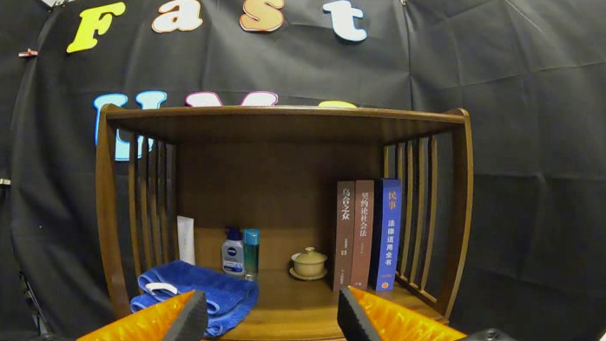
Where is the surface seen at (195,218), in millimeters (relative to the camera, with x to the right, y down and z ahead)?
(-264, 136, 660)

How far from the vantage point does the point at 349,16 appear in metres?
1.18

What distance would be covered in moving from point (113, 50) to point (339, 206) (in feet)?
3.86

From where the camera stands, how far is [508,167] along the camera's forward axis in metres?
0.78

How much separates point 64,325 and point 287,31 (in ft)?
6.29

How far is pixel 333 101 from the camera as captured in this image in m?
1.12

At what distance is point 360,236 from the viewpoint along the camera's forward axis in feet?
1.80

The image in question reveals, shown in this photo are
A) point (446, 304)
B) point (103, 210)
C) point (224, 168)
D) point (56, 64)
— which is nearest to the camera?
point (103, 210)

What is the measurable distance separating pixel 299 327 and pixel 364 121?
38.9cm

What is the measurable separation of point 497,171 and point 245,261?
866 millimetres

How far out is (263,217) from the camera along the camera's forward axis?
685 mm

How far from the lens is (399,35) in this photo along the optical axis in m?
1.21

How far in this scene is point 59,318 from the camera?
0.78m

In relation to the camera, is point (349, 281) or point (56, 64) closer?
point (349, 281)

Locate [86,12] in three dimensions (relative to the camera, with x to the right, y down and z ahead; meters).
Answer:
(-1.064, -0.947, 0.896)

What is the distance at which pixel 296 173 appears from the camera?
27.65 inches

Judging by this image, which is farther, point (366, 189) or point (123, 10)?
point (123, 10)

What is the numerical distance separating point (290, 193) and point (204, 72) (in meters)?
0.71

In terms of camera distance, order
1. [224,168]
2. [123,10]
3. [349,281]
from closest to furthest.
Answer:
[349,281] < [224,168] < [123,10]

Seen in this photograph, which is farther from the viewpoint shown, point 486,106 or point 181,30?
point 181,30

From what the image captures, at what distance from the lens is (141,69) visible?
963 millimetres

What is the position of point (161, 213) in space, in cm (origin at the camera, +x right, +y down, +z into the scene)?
(-30.3, 10.8, 55.6)

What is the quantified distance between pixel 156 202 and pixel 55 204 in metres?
0.74
